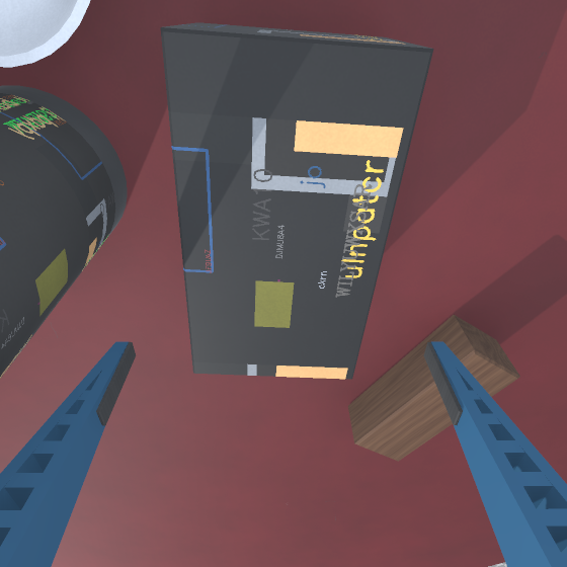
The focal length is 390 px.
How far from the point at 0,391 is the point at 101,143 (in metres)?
0.19

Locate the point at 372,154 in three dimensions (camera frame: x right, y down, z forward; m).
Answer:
(0.024, -0.036, 0.107)

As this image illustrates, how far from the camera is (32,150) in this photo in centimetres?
11.7

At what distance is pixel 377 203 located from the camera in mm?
116

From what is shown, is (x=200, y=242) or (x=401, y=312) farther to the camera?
(x=401, y=312)

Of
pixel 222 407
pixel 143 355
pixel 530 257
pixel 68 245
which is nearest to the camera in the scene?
pixel 68 245

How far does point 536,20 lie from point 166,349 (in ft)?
0.72

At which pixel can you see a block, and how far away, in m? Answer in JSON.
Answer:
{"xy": [414, 394], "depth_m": 0.207}

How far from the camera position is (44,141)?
0.404ft

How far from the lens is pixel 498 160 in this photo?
163 mm

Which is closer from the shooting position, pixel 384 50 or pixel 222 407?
pixel 384 50

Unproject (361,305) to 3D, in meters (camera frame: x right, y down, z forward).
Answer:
(0.028, 0.008, 0.138)

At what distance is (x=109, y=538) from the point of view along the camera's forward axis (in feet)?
1.18

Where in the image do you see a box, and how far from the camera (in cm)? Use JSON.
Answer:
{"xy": [286, 188], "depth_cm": 11.3}

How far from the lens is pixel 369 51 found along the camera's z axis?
0.09m

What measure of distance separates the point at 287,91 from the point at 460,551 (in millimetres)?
457

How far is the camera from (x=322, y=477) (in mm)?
304

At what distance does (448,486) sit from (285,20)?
1.107 feet

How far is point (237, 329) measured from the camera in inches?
5.65
